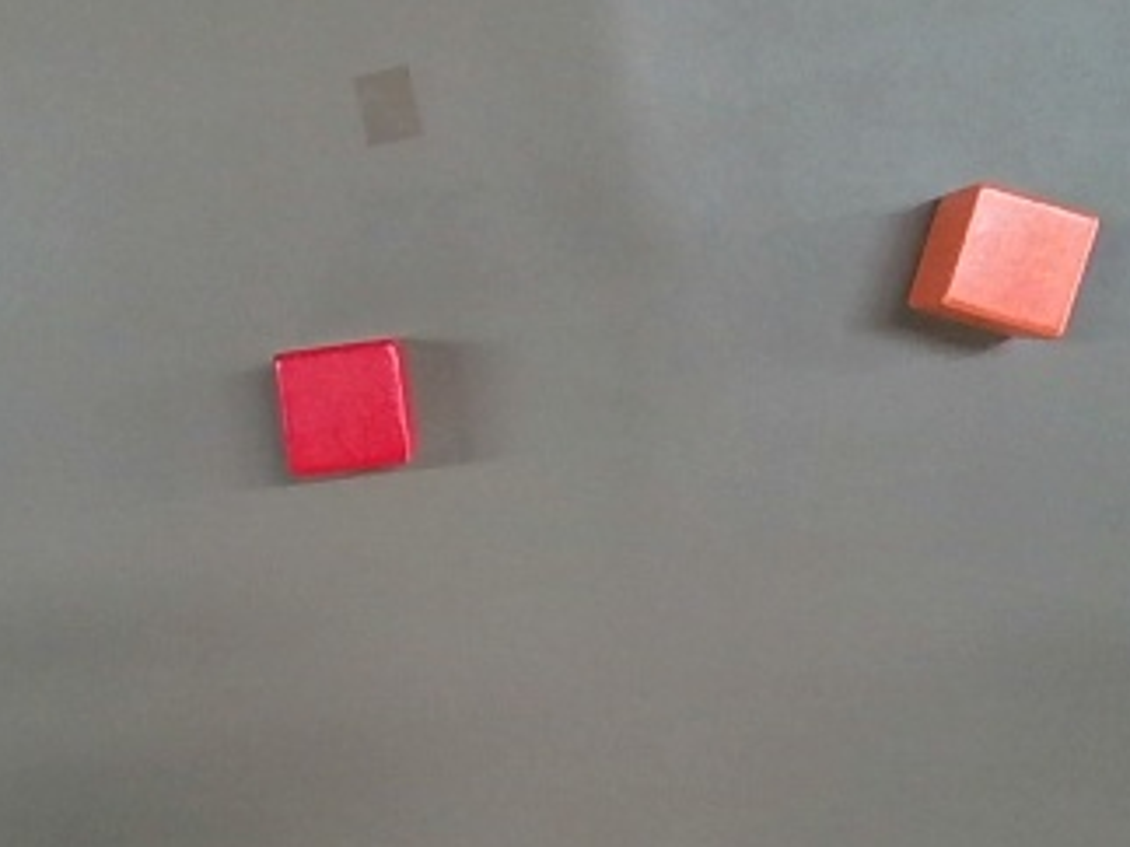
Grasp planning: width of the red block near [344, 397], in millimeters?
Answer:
51 millimeters
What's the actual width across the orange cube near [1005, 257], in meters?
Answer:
0.06 meters
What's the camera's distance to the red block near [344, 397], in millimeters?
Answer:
535 millimeters
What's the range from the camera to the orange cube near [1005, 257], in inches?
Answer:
21 inches
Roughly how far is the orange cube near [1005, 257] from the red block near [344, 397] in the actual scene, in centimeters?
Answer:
26 centimeters
